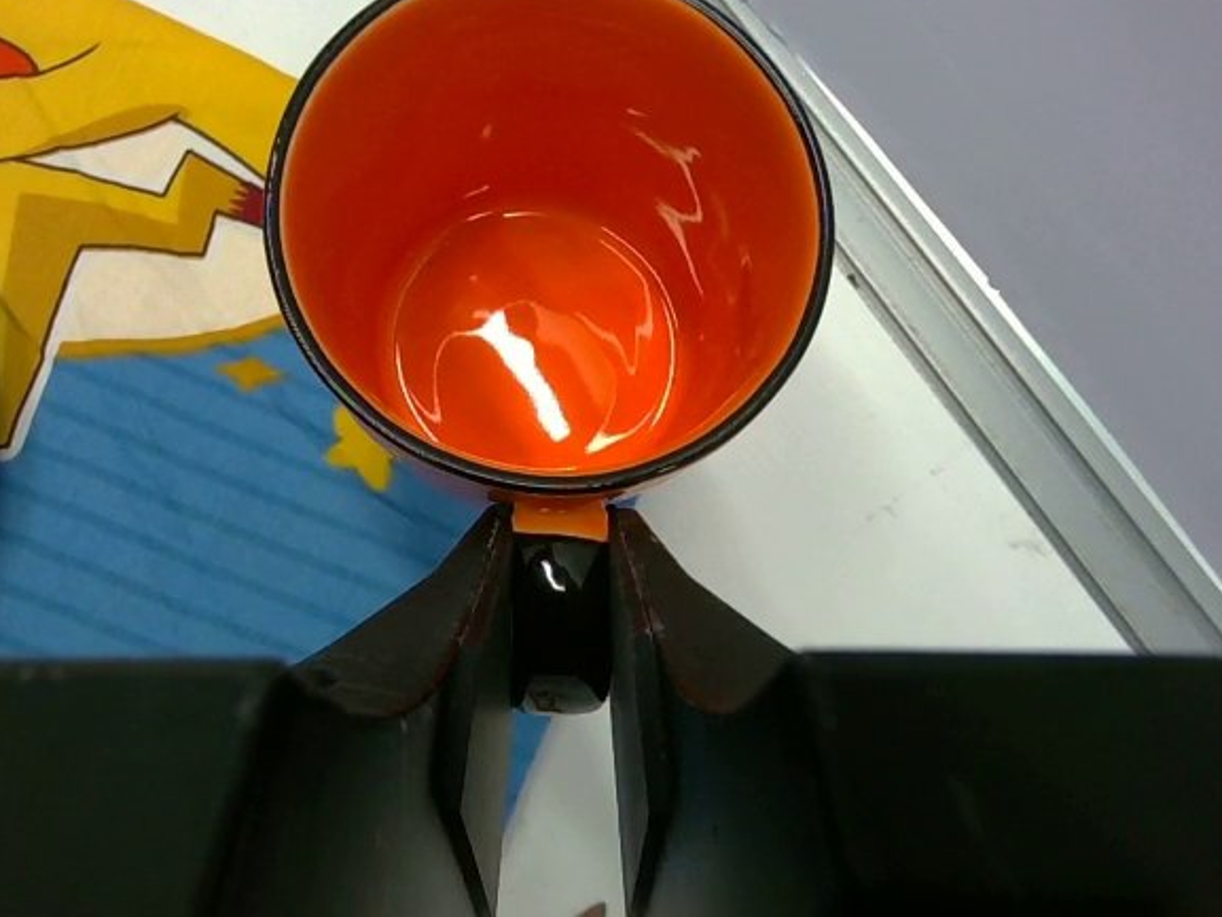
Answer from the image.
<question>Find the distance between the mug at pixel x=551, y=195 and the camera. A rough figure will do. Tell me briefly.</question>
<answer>From the viewpoint of this photo, the mug at pixel x=551, y=195 is 0.18 m away.</answer>
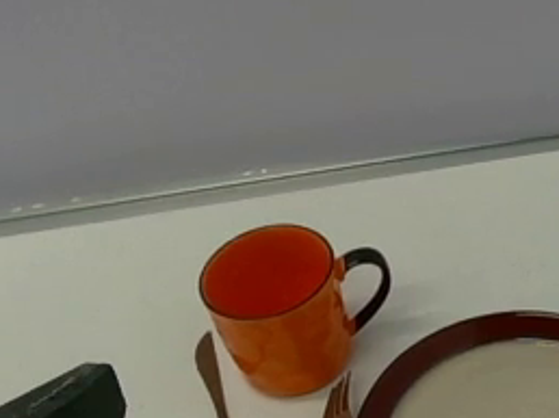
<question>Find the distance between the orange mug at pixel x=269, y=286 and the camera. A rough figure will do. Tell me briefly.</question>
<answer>From the viewpoint of this photo, the orange mug at pixel x=269, y=286 is 0.59 m away.</answer>
